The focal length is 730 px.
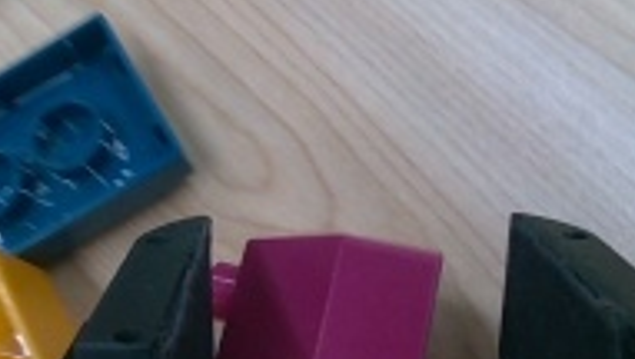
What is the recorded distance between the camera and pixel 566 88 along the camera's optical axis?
12.8 cm

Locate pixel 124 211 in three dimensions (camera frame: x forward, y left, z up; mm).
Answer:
(122, 33, -5)

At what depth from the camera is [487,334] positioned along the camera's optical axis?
0.381 feet

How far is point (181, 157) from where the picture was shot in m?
0.116

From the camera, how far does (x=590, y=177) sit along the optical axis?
0.403 ft

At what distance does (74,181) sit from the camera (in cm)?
12.2

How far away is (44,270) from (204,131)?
37 millimetres

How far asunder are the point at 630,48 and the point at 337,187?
2.25 inches

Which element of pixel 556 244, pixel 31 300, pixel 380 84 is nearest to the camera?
pixel 556 244

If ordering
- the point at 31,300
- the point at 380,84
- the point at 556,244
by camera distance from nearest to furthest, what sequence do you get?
the point at 556,244 → the point at 31,300 → the point at 380,84

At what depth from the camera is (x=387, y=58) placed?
0.437 feet

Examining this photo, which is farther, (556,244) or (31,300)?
(31,300)

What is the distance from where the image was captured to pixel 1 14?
144mm

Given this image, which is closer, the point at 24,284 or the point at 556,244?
the point at 556,244

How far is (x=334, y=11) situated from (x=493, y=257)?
0.178 ft

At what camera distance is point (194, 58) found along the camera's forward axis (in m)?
0.137

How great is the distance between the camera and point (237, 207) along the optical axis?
0.415ft

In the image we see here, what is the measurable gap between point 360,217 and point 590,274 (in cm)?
5.0

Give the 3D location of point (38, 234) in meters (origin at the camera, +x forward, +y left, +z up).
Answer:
(0.116, 0.045, -0.009)

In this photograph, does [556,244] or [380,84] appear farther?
[380,84]

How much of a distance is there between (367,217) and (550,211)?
0.030 metres

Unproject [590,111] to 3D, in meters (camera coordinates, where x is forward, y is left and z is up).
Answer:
(0.126, -0.047, 0.012)
